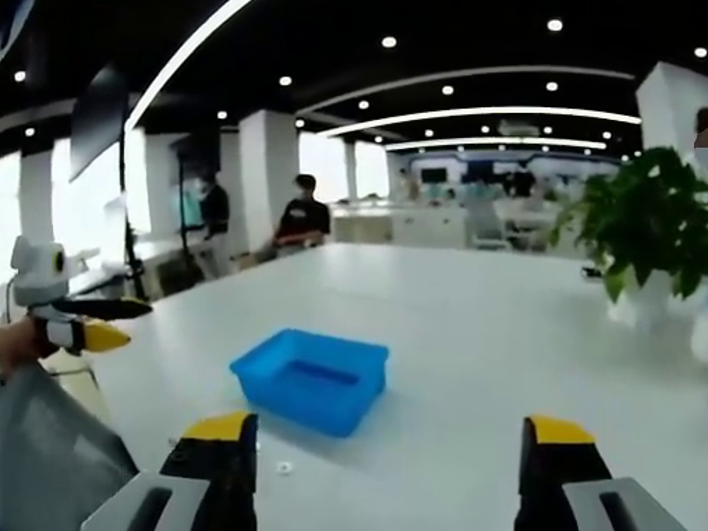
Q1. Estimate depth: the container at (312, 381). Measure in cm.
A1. 37.7 cm

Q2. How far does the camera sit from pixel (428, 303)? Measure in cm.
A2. 62.1 cm

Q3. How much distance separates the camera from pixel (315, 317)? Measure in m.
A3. 0.597 m

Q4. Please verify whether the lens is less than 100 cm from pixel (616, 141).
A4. no

